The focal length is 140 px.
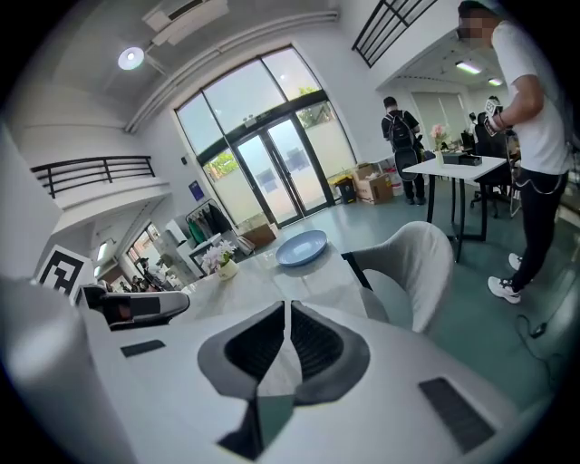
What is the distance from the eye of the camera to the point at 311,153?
2.770 meters

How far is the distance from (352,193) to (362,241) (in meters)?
1.660

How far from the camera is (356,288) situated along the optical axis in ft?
0.979

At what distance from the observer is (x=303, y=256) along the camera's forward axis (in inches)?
21.63

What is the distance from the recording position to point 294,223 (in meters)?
3.318

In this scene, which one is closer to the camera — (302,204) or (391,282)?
(391,282)

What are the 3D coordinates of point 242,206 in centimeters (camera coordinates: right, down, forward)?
(-116.4, -72.0, 322.6)

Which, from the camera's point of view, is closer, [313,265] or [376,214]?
[313,265]

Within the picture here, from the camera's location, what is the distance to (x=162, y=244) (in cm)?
280.3

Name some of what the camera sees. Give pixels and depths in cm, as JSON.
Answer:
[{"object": "plate", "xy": [303, 246], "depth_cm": 62.4}]

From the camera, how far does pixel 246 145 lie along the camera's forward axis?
2.721 m

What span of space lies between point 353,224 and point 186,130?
4354 mm

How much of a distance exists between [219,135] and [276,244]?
2.852 m

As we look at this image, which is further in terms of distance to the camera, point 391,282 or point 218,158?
point 218,158

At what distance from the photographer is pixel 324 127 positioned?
101.10 inches

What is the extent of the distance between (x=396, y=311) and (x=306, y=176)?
9.733 feet

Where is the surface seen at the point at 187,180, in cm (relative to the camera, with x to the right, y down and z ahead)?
(-240.6, -128.4, 264.6)

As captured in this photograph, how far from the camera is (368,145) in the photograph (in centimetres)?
238.2
